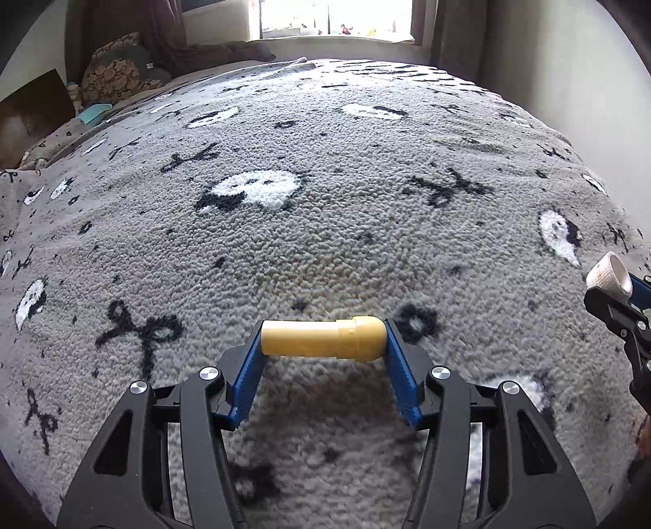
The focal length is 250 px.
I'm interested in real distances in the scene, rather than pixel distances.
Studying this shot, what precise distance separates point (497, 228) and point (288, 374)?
189 millimetres

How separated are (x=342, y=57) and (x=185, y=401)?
1526 mm

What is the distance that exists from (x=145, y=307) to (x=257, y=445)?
11.5 centimetres

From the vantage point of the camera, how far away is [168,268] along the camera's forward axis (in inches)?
6.09

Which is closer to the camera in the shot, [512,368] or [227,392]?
[227,392]

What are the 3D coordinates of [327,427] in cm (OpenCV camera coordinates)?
(0.0, 7.5, 9.7)

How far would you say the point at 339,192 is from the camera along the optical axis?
19.3 cm

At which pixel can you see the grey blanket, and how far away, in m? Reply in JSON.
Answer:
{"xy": [325, 183], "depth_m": 0.201}

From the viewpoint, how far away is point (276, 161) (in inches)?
9.04

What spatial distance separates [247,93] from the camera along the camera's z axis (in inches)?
16.05

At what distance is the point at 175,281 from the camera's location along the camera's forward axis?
14.8 centimetres

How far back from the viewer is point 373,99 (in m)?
0.351

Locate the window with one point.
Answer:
(334, 18)

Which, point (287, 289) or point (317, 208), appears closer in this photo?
point (287, 289)

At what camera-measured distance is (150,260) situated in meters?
0.159

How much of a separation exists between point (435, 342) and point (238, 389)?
0.329ft

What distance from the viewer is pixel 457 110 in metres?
0.359

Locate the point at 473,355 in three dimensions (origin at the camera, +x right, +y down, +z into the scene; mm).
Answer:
(80, 51, 114)

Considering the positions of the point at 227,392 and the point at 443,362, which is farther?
the point at 443,362
